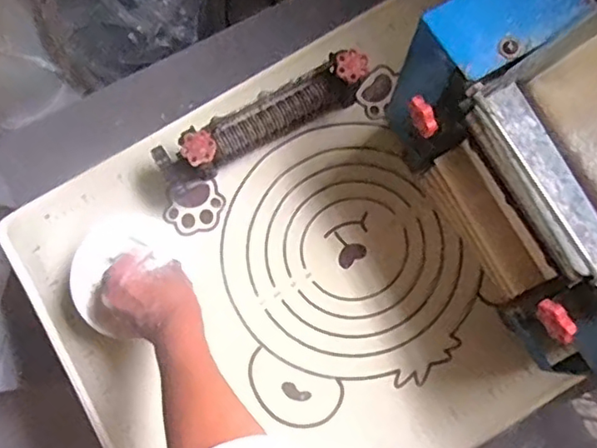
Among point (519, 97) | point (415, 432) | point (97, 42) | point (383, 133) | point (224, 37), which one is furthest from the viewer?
point (97, 42)

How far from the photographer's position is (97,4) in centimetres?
95.1

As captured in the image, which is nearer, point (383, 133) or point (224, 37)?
point (383, 133)

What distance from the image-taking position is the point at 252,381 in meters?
0.662

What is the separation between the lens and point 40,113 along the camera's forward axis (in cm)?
108.6

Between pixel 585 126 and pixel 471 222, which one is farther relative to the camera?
pixel 471 222

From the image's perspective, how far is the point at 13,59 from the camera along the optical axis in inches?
40.60

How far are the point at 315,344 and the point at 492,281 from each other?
0.694 ft

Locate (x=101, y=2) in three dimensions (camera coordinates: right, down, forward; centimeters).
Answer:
(-31.2, -35.1, 94.6)

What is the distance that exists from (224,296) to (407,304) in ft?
0.683

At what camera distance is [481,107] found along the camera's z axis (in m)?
0.475

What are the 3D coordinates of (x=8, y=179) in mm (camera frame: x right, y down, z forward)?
(-373, -57, 766)

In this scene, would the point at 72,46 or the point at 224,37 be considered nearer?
the point at 224,37

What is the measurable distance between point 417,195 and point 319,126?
145 millimetres

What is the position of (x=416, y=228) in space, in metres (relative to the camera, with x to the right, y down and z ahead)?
(0.137, 0.005, 0.694)

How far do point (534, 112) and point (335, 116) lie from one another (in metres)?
0.295

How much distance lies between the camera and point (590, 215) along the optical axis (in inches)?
18.14

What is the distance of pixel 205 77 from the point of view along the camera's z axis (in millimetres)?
786

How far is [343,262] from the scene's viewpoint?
691mm

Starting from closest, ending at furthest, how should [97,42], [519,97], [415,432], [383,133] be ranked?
[519,97]
[415,432]
[383,133]
[97,42]

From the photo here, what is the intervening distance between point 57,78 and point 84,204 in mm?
463

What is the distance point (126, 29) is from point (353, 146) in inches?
18.86

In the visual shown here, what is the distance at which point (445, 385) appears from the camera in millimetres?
662
